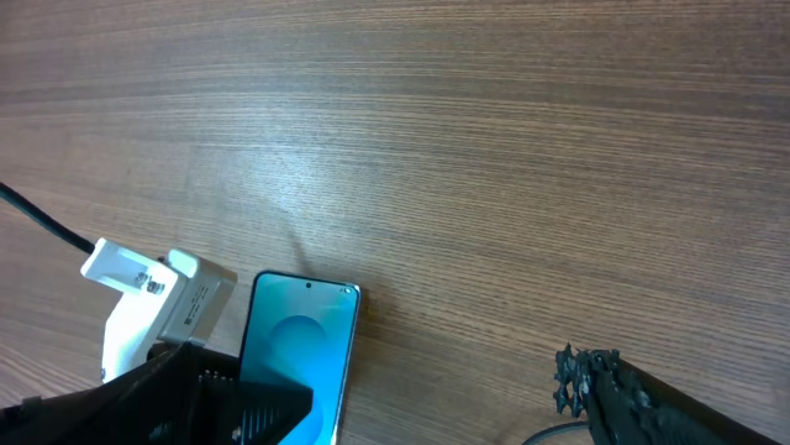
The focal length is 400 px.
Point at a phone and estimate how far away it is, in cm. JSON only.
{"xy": [303, 308], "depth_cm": 25.3}
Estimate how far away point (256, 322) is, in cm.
25.5
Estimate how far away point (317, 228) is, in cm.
29.1
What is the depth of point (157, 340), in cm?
20.3
